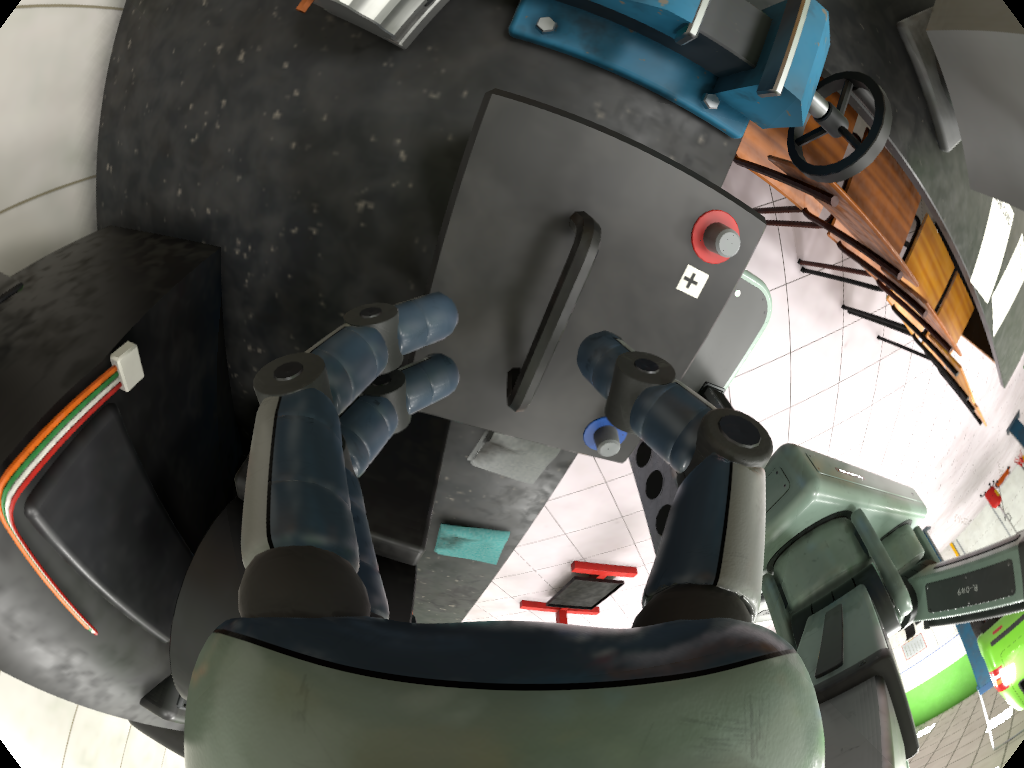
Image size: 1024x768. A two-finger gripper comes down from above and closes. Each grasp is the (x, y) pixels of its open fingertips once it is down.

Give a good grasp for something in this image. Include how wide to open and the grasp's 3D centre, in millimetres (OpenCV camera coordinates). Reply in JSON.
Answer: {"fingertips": [[702, 267], [728, 206]], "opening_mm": 38, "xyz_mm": [112, -81, 175]}

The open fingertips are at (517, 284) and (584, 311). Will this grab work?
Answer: Yes

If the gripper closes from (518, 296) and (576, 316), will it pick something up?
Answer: Yes

